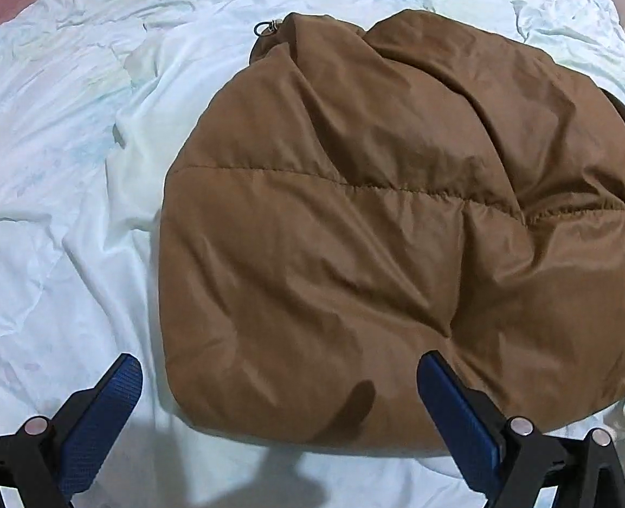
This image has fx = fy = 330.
> Compute the depth of point (448, 1) in camera coordinates.
Point (448, 1) sits about 26.1 inches away.
> Compute the depth of point (516, 440) in camera coordinates.
Point (516, 440) sits about 2.3 inches away.
> Compute the depth of point (500, 438) in camera coordinates.
Point (500, 438) sits about 2.5 inches away.
> Compute the depth of point (3, 386) in camera coordinates.
Point (3, 386) sits about 6.9 inches away.
